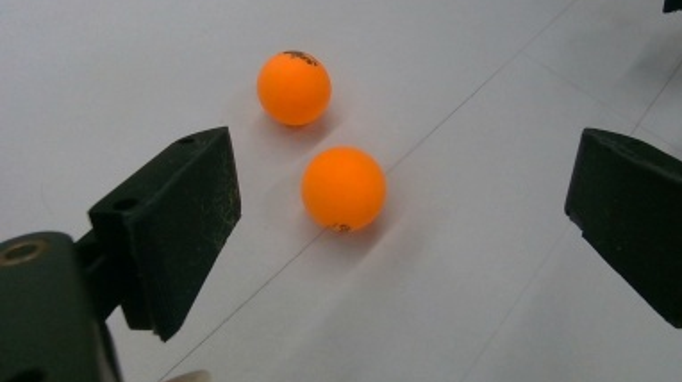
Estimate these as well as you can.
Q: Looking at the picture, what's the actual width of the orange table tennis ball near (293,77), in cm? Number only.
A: 3.7
